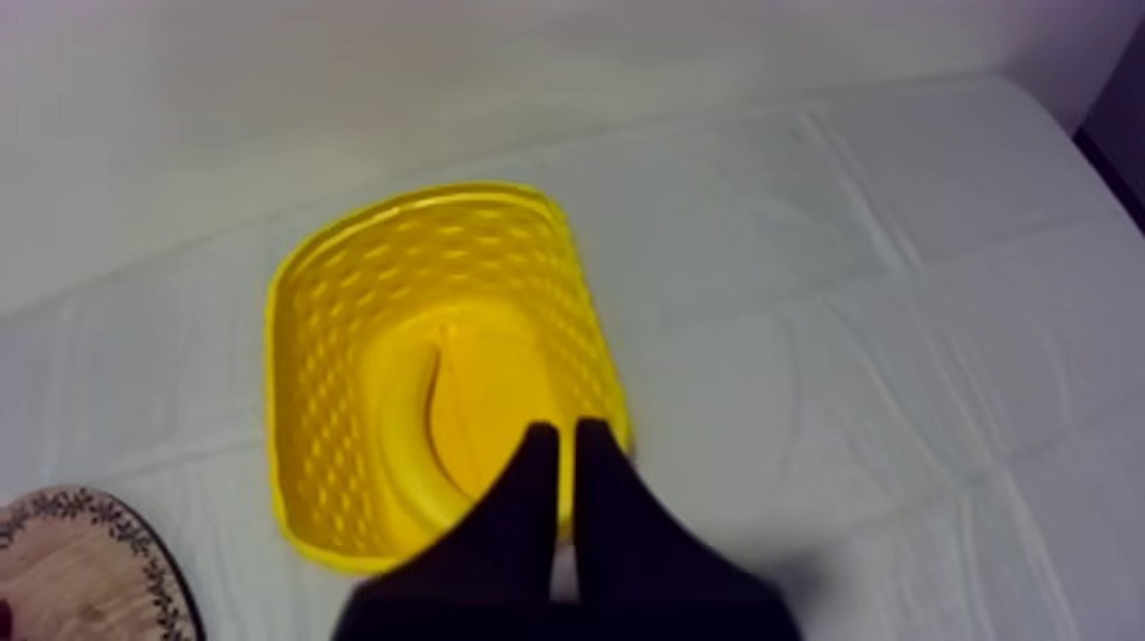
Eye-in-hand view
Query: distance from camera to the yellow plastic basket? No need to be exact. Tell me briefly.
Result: Approximately 18 in.
